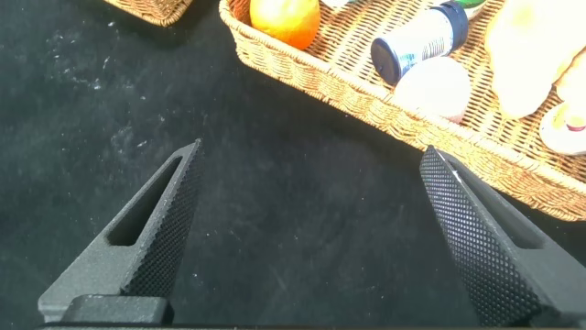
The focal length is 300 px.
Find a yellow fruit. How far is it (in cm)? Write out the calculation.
Pixel: (286, 18)
Edges: (252, 24), (319, 24)
Size in pixels = 319 − 252 = 67 px
Real size ≈ 6.7 cm
Depth = focal length × real size ÷ size in pixels = 300 × 6.7 ÷ 67 = 30.0 cm
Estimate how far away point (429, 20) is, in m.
0.278
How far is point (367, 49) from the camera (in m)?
0.331
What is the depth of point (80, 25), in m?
0.387
